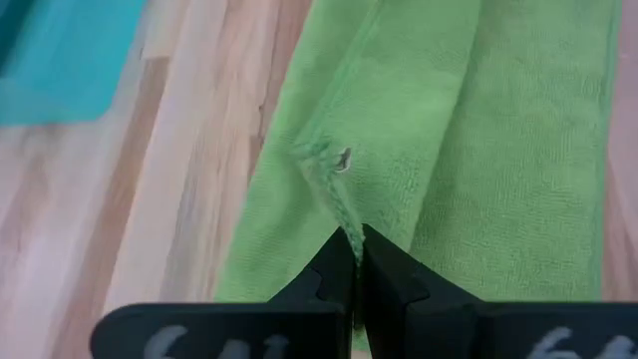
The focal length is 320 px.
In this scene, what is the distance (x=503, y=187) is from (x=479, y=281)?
2.06 inches

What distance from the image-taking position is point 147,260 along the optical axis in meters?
0.22

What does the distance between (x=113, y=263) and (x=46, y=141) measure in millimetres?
155

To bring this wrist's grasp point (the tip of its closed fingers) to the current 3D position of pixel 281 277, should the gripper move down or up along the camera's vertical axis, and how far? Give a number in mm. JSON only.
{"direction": "down", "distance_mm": 33}

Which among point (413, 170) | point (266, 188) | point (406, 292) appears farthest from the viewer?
point (266, 188)

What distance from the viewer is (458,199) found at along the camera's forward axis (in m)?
0.18

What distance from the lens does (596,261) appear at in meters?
0.15

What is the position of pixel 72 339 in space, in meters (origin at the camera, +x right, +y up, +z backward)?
(-0.169, -0.106, -0.216)

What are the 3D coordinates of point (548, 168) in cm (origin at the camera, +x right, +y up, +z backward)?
(12.4, 0.8, -17.4)

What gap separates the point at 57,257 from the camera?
0.24 m

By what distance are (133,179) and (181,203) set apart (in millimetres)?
54

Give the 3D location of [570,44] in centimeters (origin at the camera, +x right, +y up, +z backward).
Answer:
(15.1, 8.4, -19.4)

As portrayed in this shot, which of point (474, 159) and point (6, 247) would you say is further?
point (6, 247)

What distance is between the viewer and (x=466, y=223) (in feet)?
0.57

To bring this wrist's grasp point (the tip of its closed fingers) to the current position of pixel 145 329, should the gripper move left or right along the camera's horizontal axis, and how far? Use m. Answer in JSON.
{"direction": "left", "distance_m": 0.030}

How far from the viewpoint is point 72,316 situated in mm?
222

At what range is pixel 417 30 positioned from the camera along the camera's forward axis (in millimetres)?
200

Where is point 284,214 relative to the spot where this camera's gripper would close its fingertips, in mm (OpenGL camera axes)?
(-32, 1, -77)

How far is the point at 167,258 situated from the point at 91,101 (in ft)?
0.52

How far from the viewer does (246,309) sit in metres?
0.04

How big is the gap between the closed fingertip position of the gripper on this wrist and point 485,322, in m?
0.07

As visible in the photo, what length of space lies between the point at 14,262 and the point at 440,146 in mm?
326

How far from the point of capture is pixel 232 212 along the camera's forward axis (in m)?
0.22

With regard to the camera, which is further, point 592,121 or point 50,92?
point 50,92

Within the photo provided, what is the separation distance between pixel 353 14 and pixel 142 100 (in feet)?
0.63

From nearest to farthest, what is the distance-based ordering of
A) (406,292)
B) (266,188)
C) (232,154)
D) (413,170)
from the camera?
(406,292) < (413,170) < (266,188) < (232,154)

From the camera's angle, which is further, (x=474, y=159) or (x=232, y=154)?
(x=232, y=154)
